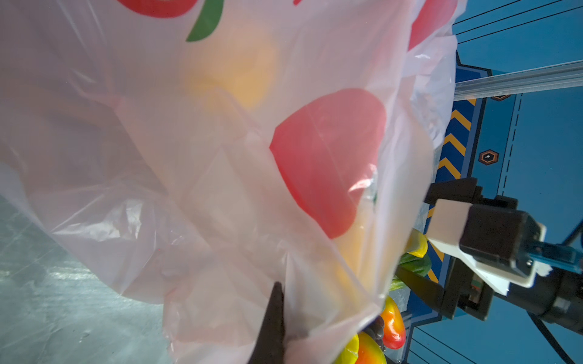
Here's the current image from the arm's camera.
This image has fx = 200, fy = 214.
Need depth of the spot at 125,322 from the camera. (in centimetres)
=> 17.3
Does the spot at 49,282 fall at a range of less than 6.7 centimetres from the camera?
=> No
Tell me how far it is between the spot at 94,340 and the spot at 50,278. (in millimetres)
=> 60
